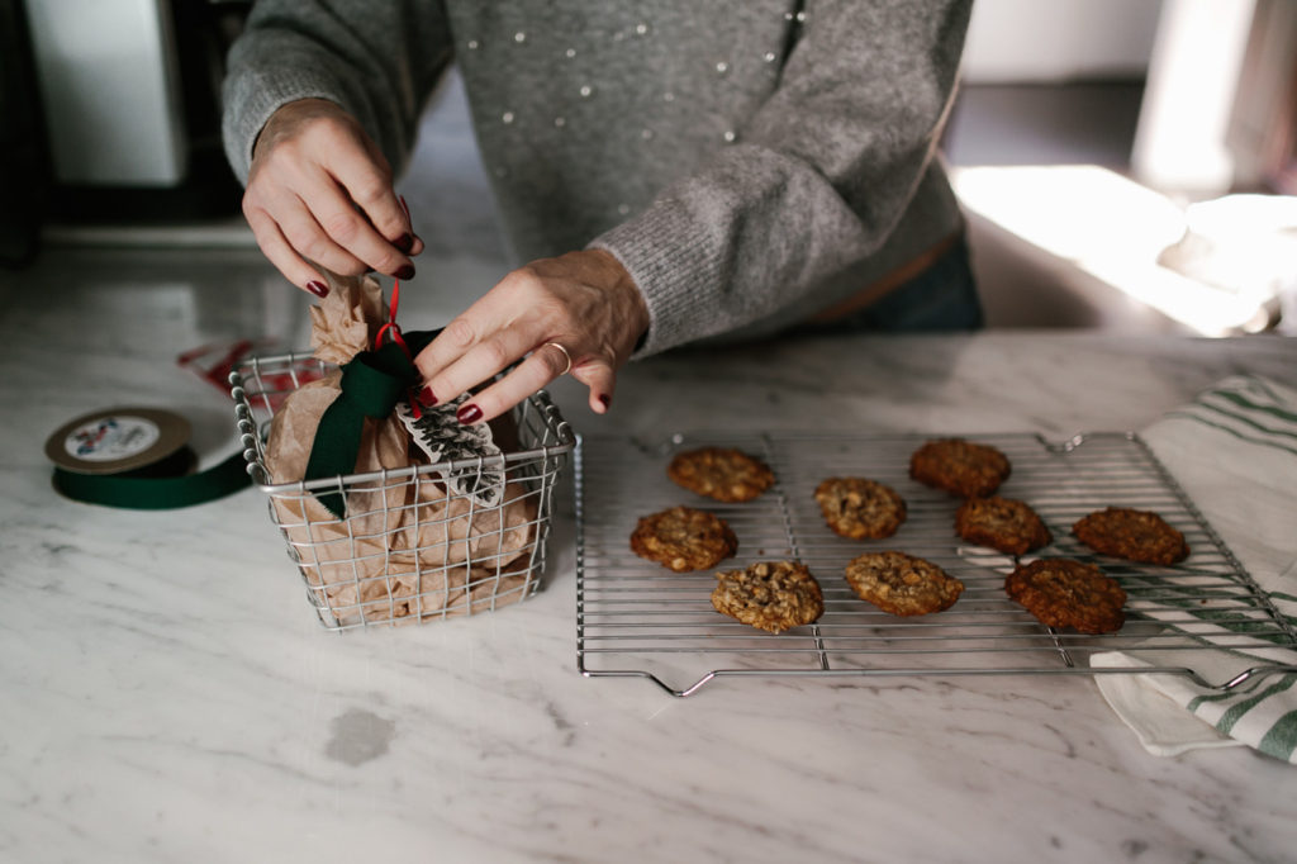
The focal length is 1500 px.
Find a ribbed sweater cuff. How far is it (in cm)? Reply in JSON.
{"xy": [668, 274], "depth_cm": 103.3}
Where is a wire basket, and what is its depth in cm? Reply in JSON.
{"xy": [409, 514], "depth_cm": 95.7}
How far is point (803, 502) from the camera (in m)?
1.124
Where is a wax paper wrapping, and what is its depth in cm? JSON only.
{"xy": [390, 514], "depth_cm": 95.0}
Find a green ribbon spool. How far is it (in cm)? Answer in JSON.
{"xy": [137, 463], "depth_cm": 110.7}
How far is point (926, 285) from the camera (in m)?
1.458
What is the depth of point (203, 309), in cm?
143.4
